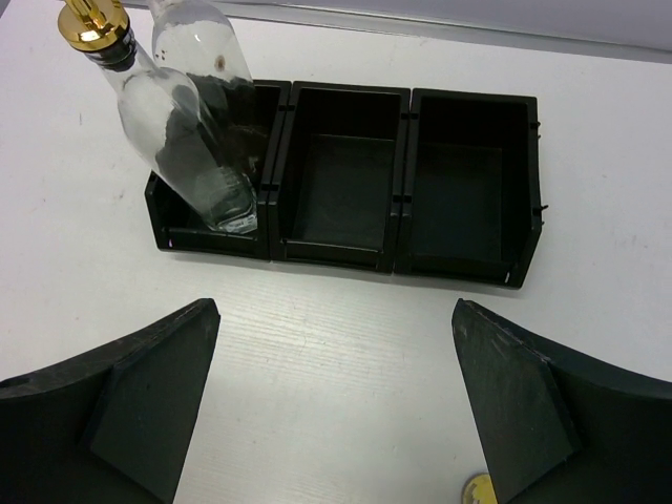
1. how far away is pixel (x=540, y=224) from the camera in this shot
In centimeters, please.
~35.4 centimeters
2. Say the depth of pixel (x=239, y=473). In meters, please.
~0.375 meters
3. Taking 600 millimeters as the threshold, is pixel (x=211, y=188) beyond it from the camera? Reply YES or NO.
NO
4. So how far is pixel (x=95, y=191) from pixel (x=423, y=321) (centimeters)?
~40.6 centimeters
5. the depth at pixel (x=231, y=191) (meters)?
~0.387 meters
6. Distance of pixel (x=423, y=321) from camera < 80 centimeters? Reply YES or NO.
YES
